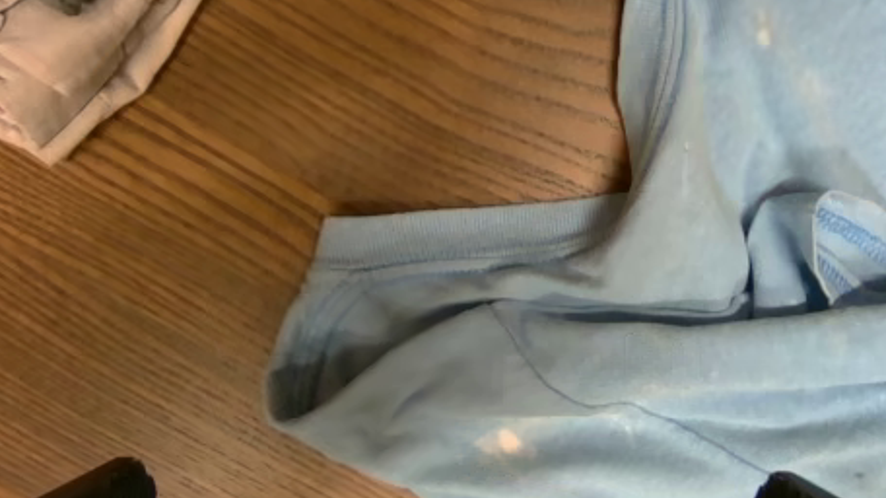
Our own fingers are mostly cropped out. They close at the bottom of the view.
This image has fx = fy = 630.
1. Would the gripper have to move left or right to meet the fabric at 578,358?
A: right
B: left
A
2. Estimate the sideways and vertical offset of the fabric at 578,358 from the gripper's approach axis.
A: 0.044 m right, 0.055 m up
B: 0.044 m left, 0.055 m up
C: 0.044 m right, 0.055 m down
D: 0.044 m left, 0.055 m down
C
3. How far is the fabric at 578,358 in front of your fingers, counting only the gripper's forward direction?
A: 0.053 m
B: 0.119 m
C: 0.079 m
B
